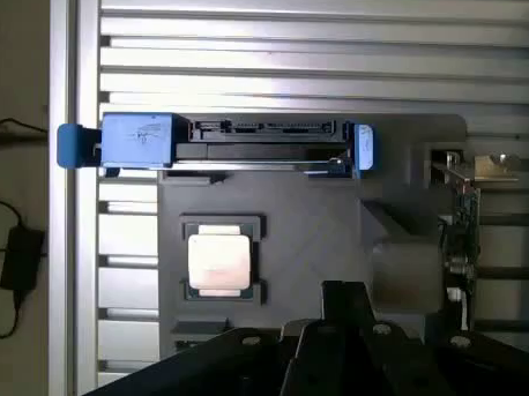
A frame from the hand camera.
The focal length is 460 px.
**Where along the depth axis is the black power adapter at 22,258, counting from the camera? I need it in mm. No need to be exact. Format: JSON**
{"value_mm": 1156}

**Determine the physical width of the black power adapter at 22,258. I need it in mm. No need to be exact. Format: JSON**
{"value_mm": 86}

